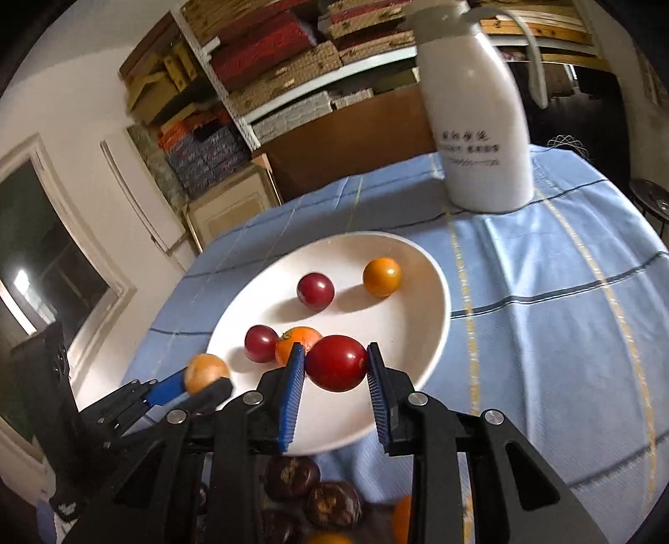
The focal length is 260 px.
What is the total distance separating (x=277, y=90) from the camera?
2.817 feet

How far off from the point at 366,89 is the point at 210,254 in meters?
0.944

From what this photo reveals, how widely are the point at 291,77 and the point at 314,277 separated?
103.4 cm

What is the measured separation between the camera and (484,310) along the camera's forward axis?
0.203 m

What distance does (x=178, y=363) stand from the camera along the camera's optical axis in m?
0.339

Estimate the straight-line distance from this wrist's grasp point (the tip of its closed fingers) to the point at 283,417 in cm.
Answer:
6.2

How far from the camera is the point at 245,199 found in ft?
3.883

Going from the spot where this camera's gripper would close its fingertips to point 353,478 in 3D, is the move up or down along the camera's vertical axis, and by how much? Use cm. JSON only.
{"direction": "down", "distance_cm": 10.2}

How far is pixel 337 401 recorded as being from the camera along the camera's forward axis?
194 millimetres

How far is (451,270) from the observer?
0.831 feet

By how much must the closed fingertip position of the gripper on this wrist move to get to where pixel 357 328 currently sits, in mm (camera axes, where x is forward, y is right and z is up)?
(115, 19, -5)

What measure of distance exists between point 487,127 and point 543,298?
19.6 cm

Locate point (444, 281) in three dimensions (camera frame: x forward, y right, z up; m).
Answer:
(0.201, 0.090, 0.003)

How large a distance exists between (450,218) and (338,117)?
88.5cm

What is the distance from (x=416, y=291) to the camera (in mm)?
234

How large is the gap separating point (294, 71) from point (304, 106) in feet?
0.618

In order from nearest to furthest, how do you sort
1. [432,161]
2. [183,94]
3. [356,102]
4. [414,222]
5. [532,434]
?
[532,434]
[414,222]
[432,161]
[356,102]
[183,94]

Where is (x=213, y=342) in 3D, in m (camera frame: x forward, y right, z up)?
(0.272, -0.144, -0.067)

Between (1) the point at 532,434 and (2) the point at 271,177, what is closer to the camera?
(1) the point at 532,434

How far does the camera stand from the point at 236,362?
10.49 inches

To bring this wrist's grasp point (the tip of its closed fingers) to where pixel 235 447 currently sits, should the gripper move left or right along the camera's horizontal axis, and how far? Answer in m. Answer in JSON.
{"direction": "left", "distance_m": 0.027}

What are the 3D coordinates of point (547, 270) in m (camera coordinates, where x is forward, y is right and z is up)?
(0.192, 0.209, 0.015)

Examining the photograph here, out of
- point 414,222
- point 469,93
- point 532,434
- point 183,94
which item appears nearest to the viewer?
point 532,434

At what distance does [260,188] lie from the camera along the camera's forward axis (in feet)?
3.733

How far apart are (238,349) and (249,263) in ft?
0.747

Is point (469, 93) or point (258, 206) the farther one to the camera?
point (258, 206)

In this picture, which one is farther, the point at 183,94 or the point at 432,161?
the point at 183,94
